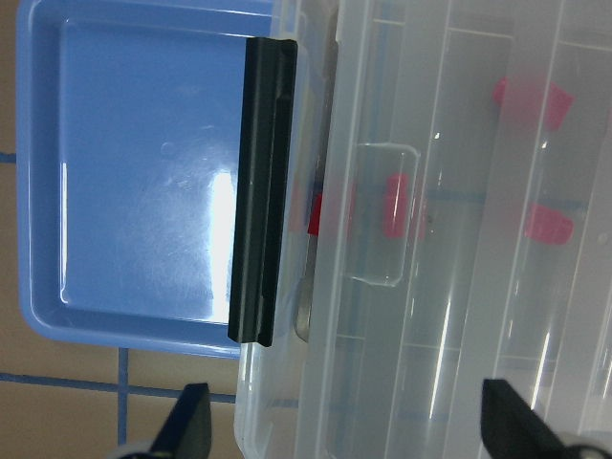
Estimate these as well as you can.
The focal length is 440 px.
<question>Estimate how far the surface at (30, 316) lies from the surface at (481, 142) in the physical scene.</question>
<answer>~0.463 metres</answer>
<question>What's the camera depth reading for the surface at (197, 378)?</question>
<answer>~0.468 metres</answer>
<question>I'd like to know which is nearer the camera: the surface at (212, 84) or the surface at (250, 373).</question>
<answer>The surface at (250, 373)</answer>
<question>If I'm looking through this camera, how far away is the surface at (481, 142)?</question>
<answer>~0.416 metres</answer>
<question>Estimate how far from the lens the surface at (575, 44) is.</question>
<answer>~0.398 metres</answer>
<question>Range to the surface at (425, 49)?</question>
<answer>~0.403 metres</answer>
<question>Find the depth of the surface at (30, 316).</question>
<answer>~0.429 metres</answer>
